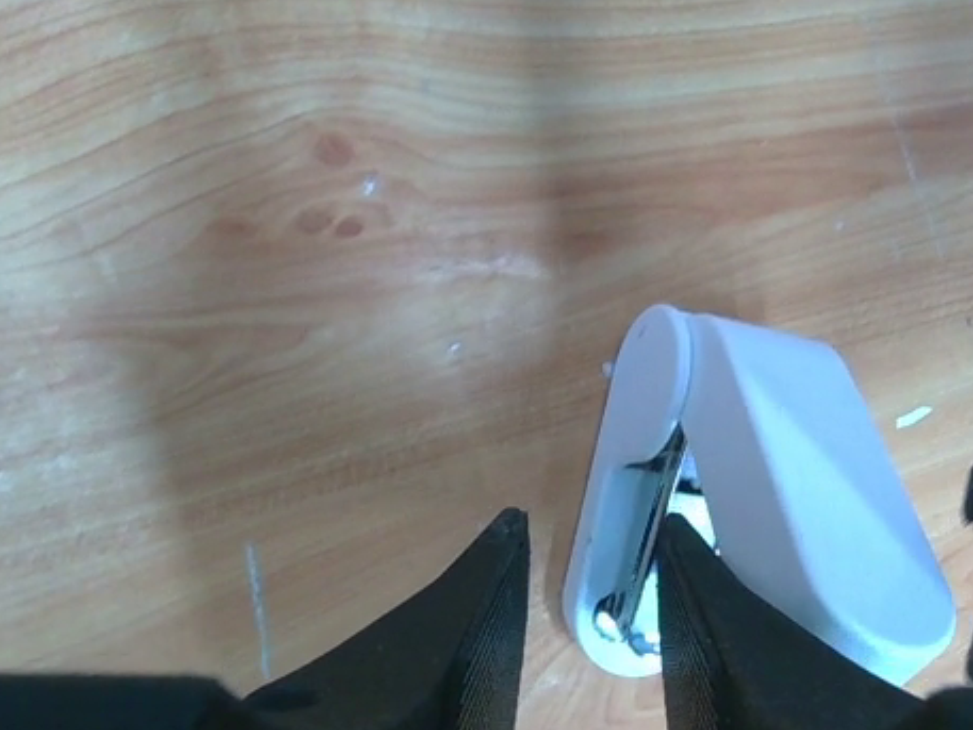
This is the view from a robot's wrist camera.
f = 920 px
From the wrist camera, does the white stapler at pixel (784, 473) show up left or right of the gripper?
right

